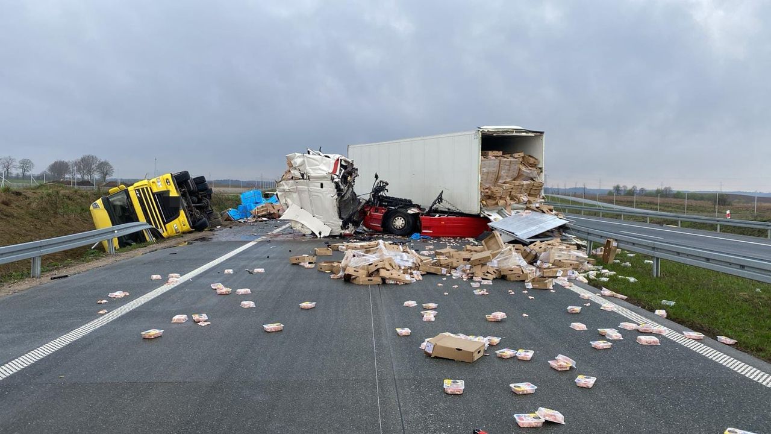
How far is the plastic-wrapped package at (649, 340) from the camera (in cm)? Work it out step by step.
Edges: (636, 340), (659, 340)
True span ≈ 26.8 cm
Span in pixels = 659 − 636 = 23 px
Focal length ≈ 470 px
Distance from the camera = focal length × true span / span in pixels = 470 × 26.8 / 23 = 547.7 cm
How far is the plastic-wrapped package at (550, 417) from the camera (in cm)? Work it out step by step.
Edges: (535, 412), (564, 419)
True span ≈ 22.8 cm
Span in pixels = √((564 − 535)² + (419 − 412)²) = 30 px
Distance from the camera = focal length × true span / span in pixels = 470 × 22.8 / 30 = 357.2 cm
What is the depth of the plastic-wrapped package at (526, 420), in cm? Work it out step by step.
Edges: (515, 420), (544, 420)
True span ≈ 21.5 cm
Span in pixels = 544 − 515 = 29 px
Distance from the camera = focal length × true span / span in pixels = 470 × 21.5 / 29 = 348.4 cm
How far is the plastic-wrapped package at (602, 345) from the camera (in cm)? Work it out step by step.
Edges: (591, 345), (612, 343)
True span ≈ 23.8 cm
Span in pixels = √((612 − 591)² + (345 − 343)²) = 21 px
Distance from the camera = focal length × true span / span in pixels = 470 × 23.8 / 21 = 532.7 cm
